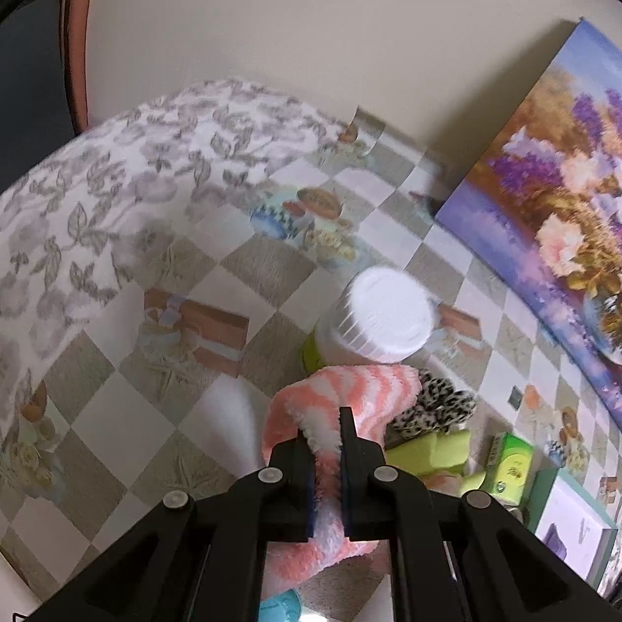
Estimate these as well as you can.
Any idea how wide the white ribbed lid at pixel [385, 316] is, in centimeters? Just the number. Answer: 5
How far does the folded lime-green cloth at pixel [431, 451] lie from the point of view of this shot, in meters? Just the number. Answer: 0.22
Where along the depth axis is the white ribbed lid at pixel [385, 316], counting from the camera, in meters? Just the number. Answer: 0.15
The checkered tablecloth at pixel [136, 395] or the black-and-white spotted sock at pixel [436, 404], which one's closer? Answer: checkered tablecloth
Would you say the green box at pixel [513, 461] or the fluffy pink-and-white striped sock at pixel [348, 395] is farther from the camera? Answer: green box
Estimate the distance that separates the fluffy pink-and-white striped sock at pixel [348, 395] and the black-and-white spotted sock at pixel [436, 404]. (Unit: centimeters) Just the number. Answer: 12
